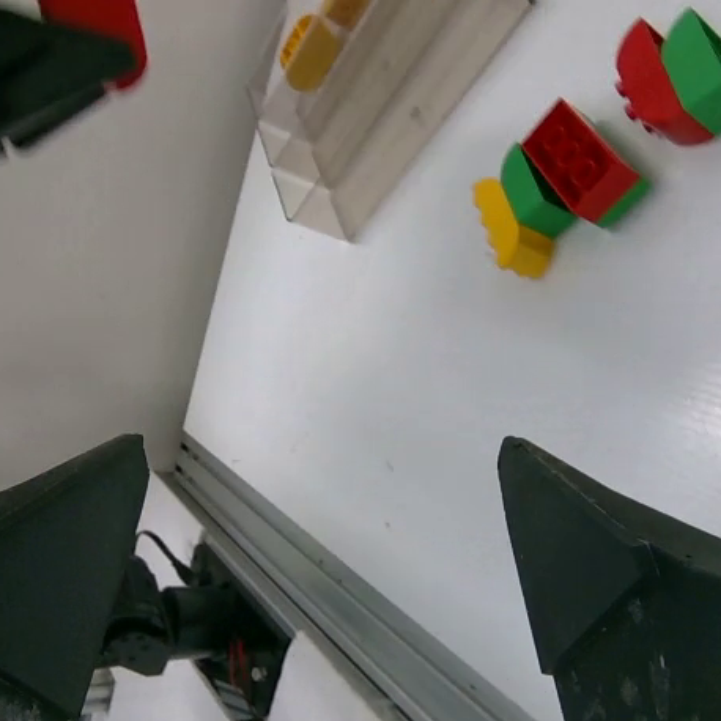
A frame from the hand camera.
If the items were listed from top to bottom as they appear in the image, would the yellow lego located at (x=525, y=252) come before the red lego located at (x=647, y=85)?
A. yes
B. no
B.
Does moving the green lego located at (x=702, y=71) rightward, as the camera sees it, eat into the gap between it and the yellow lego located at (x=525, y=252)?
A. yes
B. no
B.
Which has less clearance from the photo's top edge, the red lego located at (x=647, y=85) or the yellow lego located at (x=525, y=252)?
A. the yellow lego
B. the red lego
B.
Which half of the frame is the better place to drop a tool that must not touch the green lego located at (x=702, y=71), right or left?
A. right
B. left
B.
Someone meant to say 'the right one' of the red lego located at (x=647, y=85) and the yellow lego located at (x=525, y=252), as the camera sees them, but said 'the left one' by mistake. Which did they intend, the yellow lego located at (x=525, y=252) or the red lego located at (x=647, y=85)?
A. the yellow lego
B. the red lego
B.
